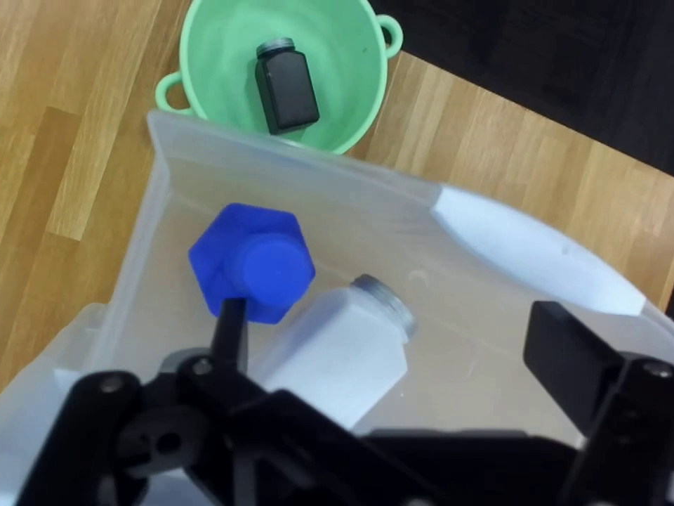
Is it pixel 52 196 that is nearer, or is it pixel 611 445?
pixel 611 445

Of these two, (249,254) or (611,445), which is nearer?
(611,445)

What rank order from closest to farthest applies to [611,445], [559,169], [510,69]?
[611,445] < [559,169] < [510,69]

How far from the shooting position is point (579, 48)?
4.851 feet

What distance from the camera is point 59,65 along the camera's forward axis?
0.380 m

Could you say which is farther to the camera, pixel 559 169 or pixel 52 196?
pixel 559 169

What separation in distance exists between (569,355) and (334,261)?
0.104 m

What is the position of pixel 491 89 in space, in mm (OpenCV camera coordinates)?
(405, -431, 1399)

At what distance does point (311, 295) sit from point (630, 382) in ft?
0.411

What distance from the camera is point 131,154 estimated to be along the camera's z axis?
0.400 m

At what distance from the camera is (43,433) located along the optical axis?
0.134m

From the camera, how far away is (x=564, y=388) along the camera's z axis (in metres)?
0.144

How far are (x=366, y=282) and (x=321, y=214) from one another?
3.2 cm

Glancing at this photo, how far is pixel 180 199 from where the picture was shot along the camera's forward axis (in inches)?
7.87

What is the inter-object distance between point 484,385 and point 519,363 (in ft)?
0.068

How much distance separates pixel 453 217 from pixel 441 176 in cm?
33.9

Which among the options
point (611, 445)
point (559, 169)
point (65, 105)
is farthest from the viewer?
point (559, 169)

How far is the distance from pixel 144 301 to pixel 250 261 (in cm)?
7.1

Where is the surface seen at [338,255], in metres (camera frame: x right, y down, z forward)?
(0.000, 0.001, 0.219)

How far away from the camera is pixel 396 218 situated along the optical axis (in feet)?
0.597

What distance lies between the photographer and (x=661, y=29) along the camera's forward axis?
1.561 meters

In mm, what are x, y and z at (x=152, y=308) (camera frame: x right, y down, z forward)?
(-73, 22, 197)

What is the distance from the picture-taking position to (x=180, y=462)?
113 millimetres
